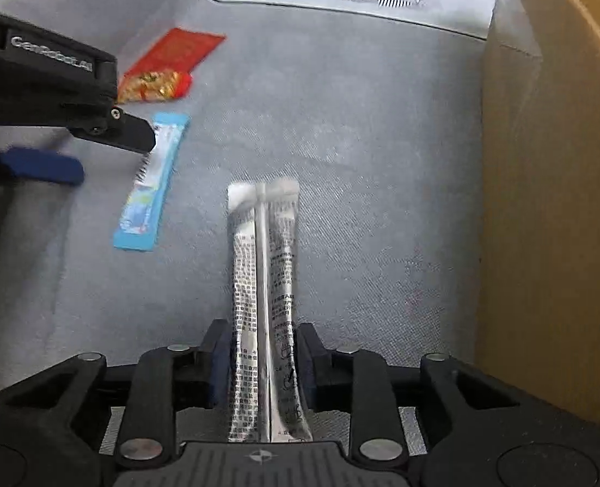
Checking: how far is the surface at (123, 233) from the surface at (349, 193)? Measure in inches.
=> around 5.2 inches
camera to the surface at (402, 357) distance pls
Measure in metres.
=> around 0.176 metres
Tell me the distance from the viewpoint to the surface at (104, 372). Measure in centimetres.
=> around 8.2 centimetres
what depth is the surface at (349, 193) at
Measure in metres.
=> around 0.227 metres
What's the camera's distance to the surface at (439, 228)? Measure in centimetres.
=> around 21.3 centimetres
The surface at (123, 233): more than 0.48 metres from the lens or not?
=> no
